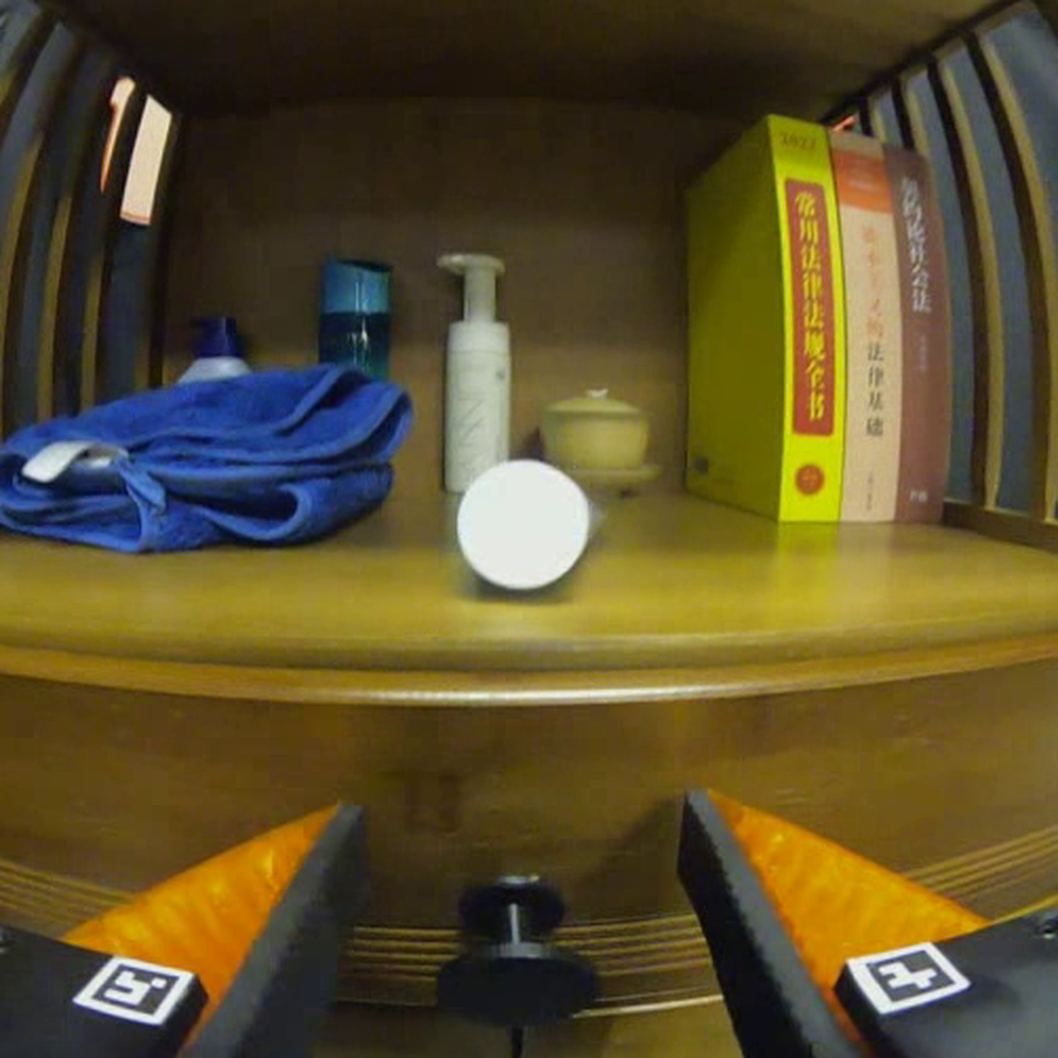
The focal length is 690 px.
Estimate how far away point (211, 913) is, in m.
0.095
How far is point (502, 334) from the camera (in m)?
0.468
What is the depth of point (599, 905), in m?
0.158
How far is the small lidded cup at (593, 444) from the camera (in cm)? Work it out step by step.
Physical size: about 7.2 cm
Opposite edges: (545, 455), (650, 432)
Size in the image = sqrt((650 - 545)^2 + (455 - 432)^2) = 107 px
Depth = focal length * physical size / size in the image = 690 * 7.2 / 107 = 46.4 cm
